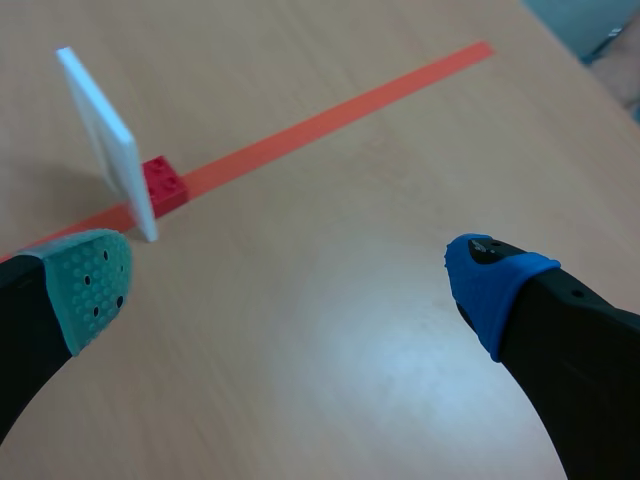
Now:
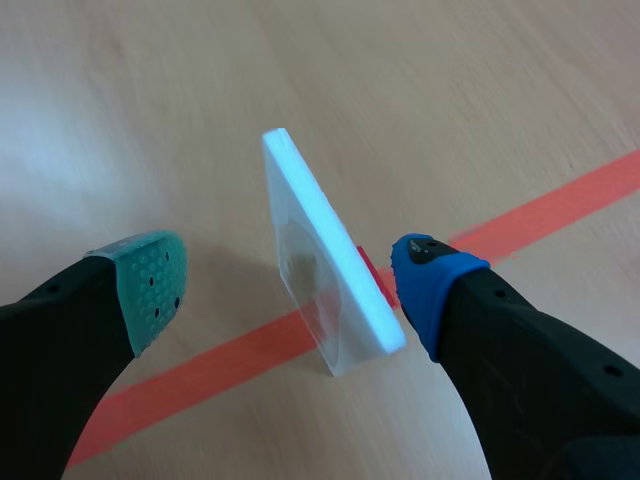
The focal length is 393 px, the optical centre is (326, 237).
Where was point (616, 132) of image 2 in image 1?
[357, 82]
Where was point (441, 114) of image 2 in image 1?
[241, 69]
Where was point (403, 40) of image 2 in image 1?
[214, 18]
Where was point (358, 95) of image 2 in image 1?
[180, 56]
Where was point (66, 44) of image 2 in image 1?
out of view
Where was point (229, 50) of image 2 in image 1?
[72, 18]
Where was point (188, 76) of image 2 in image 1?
[36, 37]
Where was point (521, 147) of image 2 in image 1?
[296, 91]
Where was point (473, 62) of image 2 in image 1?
[264, 35]
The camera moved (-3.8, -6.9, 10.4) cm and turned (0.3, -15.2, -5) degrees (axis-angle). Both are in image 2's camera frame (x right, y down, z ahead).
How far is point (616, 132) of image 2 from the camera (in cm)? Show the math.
Same point in image 1: (357, 82)
Lens distortion: small
With the camera's turn undone = (357, 82) rotated by (-0.3, 15.2, 5) degrees = (481, 83)
Parallax in x = 481 - 616 = -135 px
Pixels from centre = 481 - 326 = 155 px
Depth = (focal length * move right - pixels from centre * move ahead) / parallax = (393 * (-3.8) - 155 * 10.4) / (-135) = (-1493.4 - 1612) / (-135) = -3105.4 / (-135) = 23.0 cm
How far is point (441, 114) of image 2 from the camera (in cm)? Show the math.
Same point in image 1: (241, 69)
Lens distortion: small
With the camera's turn undone = (241, 69) rotated by (-0.3, 15.2, 5) degrees = (361, 72)
Parallax in x = 361 - 441 = -80 px
Pixels from centre = 361 - 326 = 35 px
Depth = (focal length * move right - pixels from centre * move ahead) / parallax = (393 * (-3.8) - 35 * 10.4) / (-80) = (-1493.4 - 364) / (-80) = -1857.4 / (-80) = 23.2 cm
